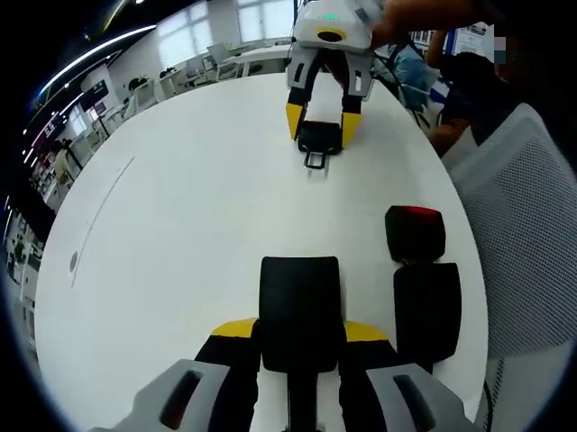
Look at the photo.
### Report the depth value at the spot at pixel x=283, y=120.
Somewhere near 264 mm.

### Along the viewing direction, how far away is the spot at pixel x=349, y=235?
The camera is 163 mm from the spot at pixel x=349, y=235.

### Seen from the camera, which is farther off, the spot at pixel x=387, y=193 or the spot at pixel x=233, y=272?
Looks like the spot at pixel x=387, y=193.

### what depth is the spot at pixel x=169, y=180 at
It's about 211 mm away.

### is the camera less than 150 mm away from the spot at pixel x=378, y=138
no

### How much distance separates the camera from the spot at pixel x=211, y=251?
That's 159 mm.

